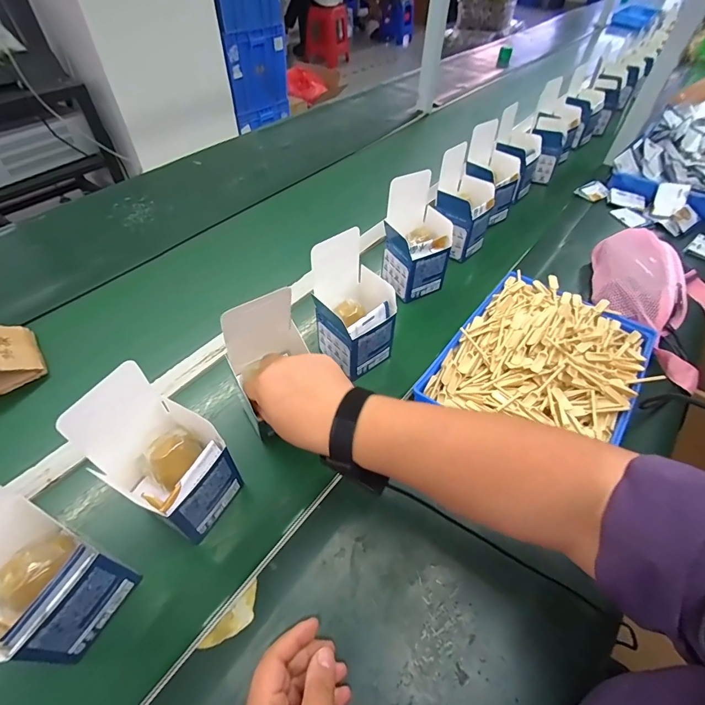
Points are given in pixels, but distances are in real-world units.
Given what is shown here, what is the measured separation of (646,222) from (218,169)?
3.308ft

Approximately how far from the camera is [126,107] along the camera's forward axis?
1.720 meters

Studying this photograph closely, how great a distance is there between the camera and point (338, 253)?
1.609 feet

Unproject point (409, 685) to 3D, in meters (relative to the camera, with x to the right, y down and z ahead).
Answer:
(0.051, 0.296, 0.344)

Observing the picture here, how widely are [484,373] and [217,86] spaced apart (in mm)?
2235

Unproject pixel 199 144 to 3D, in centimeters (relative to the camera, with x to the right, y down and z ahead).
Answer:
(-82.5, -112.3, 208.3)

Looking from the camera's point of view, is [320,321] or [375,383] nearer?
[320,321]

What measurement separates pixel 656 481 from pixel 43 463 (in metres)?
0.613

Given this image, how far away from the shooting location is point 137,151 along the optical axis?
184.5 centimetres

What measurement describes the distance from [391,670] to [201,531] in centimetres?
22.8

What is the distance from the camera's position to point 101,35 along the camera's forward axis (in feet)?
5.015

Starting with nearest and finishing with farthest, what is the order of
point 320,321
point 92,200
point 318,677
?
point 318,677 → point 320,321 → point 92,200

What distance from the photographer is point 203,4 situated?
1762 mm

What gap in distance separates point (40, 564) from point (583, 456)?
44.6 centimetres

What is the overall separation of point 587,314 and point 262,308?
484 millimetres

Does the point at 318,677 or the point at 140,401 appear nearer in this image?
the point at 318,677

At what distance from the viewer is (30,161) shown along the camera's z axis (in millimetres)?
1619

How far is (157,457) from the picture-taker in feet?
1.258

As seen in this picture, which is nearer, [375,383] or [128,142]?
[375,383]

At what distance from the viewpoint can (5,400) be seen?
1.858 ft

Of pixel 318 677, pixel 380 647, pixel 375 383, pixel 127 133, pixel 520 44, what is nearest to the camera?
pixel 318 677

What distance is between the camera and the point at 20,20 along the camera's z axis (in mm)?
1486

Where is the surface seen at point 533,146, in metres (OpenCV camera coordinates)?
(0.413, -0.471, 0.884)
